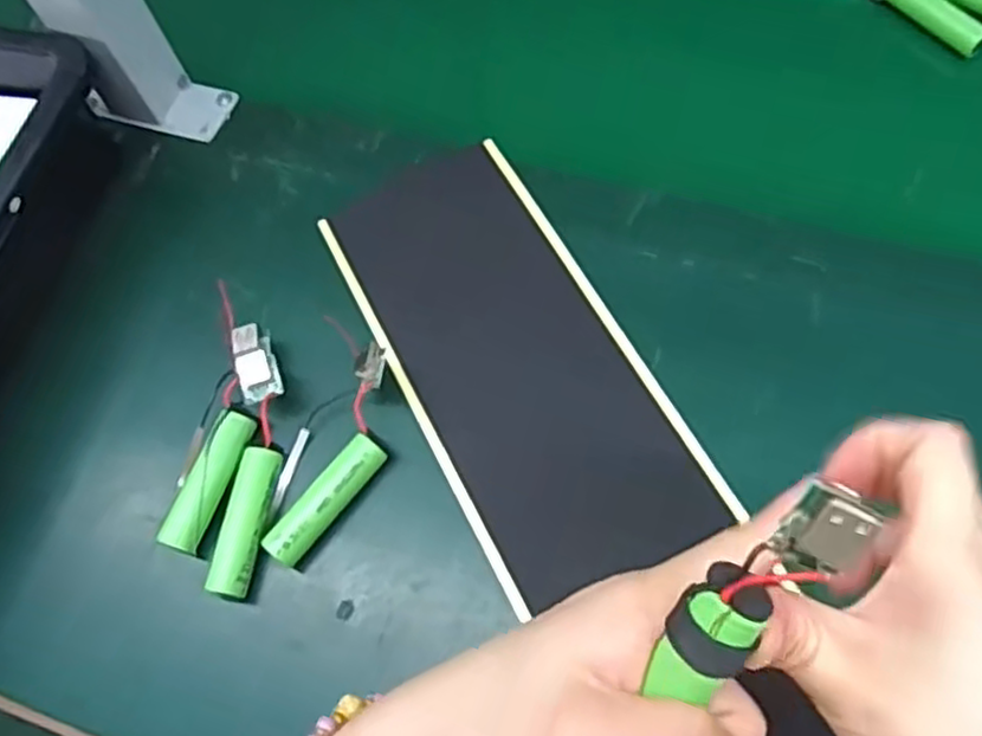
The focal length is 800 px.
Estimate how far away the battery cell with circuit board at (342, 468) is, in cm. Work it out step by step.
Opposite edges: (384, 348), (270, 555)
Actual span ≈ 11.0 cm
Span in the image = √((384 - 270)² + (555 - 348)²) = 236 px
Distance from the camera = focal length × actual span / span in the image = 800 × 11.0 / 236 = 37.3 cm
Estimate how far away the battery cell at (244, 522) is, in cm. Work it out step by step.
Opposite edges: (266, 446), (223, 598)
Actual span ≈ 7.2 cm
Span in the image = √((266 - 223)² + (598 - 446)²) = 158 px
Distance from the camera = focal length × actual span / span in the image = 800 × 7.2 / 158 = 36.5 cm
